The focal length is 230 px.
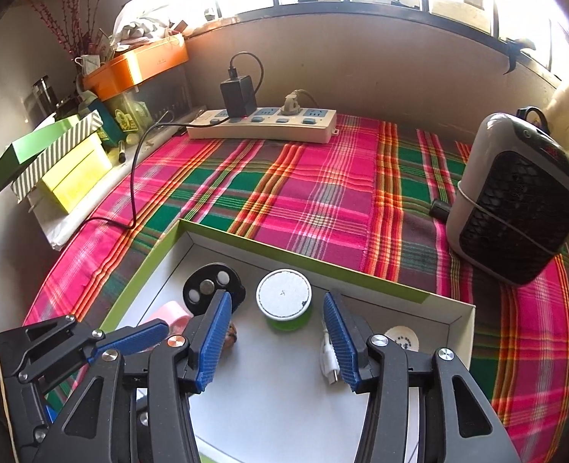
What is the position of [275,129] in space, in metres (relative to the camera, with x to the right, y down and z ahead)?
(-0.012, -0.148, 0.318)

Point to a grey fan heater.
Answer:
(517, 198)

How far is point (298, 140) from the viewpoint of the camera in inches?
12.55

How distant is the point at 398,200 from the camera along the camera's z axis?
0.226m

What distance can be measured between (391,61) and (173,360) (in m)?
0.467

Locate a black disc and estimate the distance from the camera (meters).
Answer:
(209, 288), 0.154 meters

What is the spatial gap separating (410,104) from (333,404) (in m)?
0.448

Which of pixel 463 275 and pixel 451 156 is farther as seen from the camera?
pixel 451 156

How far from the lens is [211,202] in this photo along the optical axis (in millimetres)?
253

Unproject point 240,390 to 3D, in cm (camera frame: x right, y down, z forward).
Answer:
(-2.8, 10.6, 12.9)

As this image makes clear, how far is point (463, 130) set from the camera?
30.8 cm

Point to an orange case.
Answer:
(140, 65)

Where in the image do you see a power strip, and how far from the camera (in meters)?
(262, 124), 0.322 meters

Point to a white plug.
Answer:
[330,360]

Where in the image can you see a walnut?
(232, 337)

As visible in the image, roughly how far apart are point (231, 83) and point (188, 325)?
0.345m

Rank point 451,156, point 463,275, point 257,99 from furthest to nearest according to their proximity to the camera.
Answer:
point 257,99, point 451,156, point 463,275

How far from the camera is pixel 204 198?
10.24 inches

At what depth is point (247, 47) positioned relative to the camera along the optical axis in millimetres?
375

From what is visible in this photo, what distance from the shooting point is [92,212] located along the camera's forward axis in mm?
283

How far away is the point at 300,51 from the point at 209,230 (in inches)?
15.51

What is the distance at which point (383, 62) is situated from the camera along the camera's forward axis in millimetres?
304

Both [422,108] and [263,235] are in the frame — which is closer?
[263,235]
